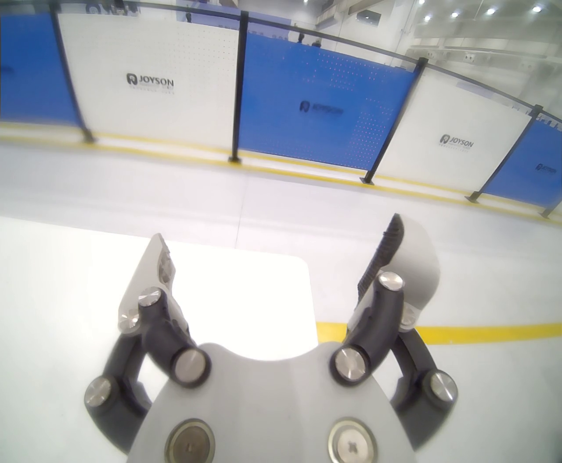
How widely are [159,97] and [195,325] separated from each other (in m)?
2.14

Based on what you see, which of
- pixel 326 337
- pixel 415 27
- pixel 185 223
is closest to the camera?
pixel 326 337

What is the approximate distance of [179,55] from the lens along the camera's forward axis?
5.226 ft

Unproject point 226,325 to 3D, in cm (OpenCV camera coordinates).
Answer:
(-9.0, 17.5, 35.9)

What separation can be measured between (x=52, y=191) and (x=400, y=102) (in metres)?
2.89

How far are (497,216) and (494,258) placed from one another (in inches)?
35.99

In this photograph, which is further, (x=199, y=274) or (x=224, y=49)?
(x=224, y=49)

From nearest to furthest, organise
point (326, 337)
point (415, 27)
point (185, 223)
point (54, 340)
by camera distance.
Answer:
1. point (54, 340)
2. point (326, 337)
3. point (185, 223)
4. point (415, 27)

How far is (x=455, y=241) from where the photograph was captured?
173.2 centimetres

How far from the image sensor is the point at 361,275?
1.31 meters

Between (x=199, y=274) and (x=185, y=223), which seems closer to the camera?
(x=199, y=274)

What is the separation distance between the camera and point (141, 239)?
462 millimetres

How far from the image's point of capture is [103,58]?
62.16 inches

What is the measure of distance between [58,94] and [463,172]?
13.711 ft

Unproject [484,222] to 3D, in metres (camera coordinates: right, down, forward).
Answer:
(2.086, -0.007, 2.039)

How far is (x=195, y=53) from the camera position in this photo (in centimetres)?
159.0

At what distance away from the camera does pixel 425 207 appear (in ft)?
6.83

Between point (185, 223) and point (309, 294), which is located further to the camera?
point (185, 223)

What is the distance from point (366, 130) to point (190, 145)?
1.73 meters

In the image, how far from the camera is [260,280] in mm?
436

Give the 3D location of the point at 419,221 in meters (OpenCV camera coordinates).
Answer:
(1.261, -0.018, 1.866)

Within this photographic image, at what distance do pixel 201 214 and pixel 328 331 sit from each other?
109.2 centimetres

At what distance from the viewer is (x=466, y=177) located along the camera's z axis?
2.34m
